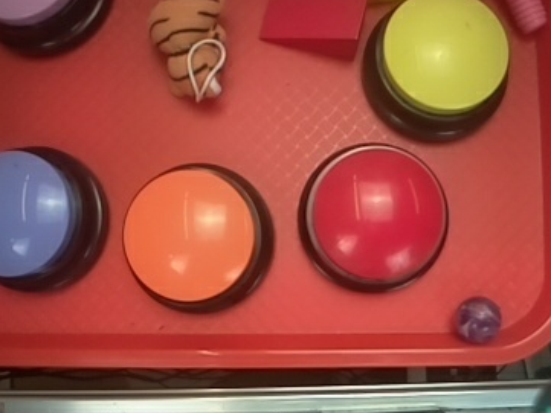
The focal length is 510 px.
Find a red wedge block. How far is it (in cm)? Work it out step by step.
Location: (316, 25)
Edge pixels: (265, 6), (361, 28)
Size in the image = sqrt((361 - 265)^2 + (28 - 6)^2) = 98 px
Actual size: about 5.9 cm
Distance from the camera = focal length * actual size / size in the image = 510 * 5.9 / 98 = 30.7 cm
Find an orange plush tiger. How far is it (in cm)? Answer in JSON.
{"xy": [188, 28], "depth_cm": 27.0}
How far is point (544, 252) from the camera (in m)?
0.297
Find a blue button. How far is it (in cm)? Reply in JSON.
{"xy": [17, 214], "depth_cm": 25.3}
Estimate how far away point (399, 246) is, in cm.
26.6
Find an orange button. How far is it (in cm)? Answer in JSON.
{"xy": [191, 235], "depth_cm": 25.6}
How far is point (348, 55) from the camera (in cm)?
29.5
